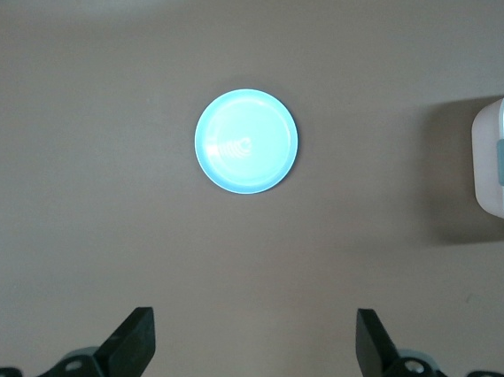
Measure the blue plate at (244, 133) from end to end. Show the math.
Physical span ≈ 18.5 cm
Endpoints: (246, 89), (246, 193)
Span in the image = 193 - 89 = 104 px
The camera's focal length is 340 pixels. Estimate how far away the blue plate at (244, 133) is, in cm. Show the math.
Depth = focal length × physical span / span in the image = 340 × 18.5 / 104 = 60.5 cm
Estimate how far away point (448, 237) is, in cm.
62.9
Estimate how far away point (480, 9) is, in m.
0.59
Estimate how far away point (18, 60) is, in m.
0.64
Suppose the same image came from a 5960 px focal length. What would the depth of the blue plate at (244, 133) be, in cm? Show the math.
Depth = focal length × physical span / span in the image = 5960 × 18.5 / 104 = 1060.2 cm
